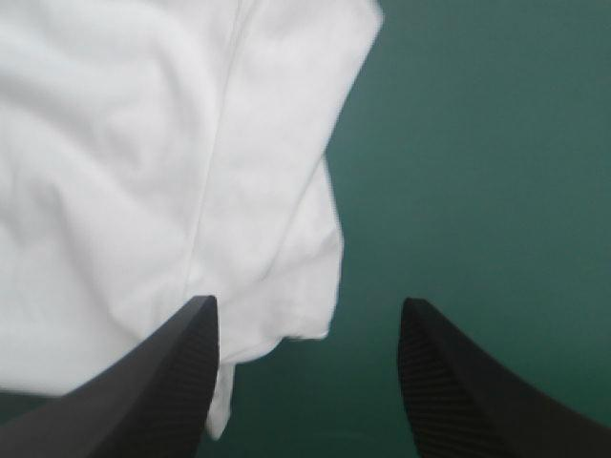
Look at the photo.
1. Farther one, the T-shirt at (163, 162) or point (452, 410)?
the T-shirt at (163, 162)
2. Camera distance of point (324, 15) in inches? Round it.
10 inches
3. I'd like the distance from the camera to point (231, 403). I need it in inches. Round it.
11 inches
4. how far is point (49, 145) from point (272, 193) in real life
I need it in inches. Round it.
5 inches
